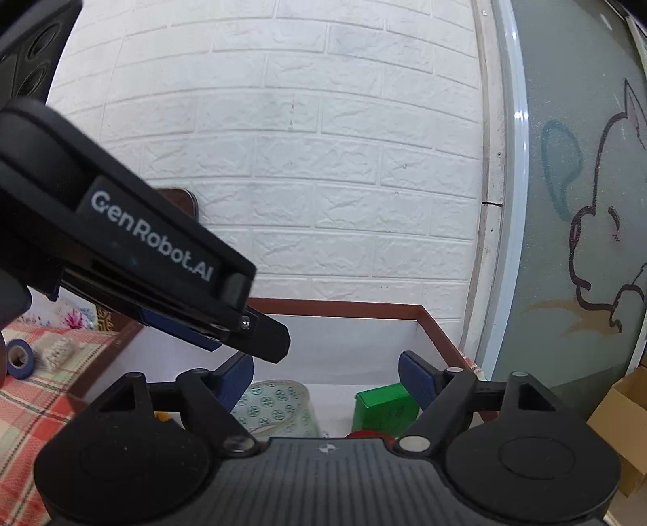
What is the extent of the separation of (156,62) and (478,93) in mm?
596

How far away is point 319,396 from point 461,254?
0.363 m

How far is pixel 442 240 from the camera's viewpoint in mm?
499

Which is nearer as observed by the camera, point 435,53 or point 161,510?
point 161,510

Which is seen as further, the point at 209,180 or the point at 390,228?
the point at 390,228

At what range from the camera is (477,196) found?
48.7 cm

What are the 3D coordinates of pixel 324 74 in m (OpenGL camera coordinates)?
(-0.008, 0.341, -0.403)

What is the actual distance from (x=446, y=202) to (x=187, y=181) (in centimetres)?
43.6

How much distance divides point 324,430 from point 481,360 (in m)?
0.406

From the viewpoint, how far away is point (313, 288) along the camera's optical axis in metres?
0.490

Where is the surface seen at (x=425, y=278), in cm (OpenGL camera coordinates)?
(17.0, 1.0, -51.2)

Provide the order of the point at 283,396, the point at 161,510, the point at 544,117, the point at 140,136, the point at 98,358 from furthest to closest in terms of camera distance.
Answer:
the point at 544,117, the point at 140,136, the point at 283,396, the point at 98,358, the point at 161,510

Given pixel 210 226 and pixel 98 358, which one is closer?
pixel 98 358

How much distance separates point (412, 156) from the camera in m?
0.456

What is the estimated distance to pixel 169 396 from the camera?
8.1 cm

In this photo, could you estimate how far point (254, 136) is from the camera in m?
0.416

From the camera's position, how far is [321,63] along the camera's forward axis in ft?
1.301

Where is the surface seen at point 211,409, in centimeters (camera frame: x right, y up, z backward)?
(-3.1, -3.3, -6.8)

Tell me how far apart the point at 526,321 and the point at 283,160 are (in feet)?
1.903

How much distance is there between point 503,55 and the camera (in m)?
0.389

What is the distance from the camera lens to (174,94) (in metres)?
0.376

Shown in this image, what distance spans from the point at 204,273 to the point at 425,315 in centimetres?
26.6

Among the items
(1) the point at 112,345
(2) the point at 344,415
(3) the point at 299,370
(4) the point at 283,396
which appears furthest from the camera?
(3) the point at 299,370
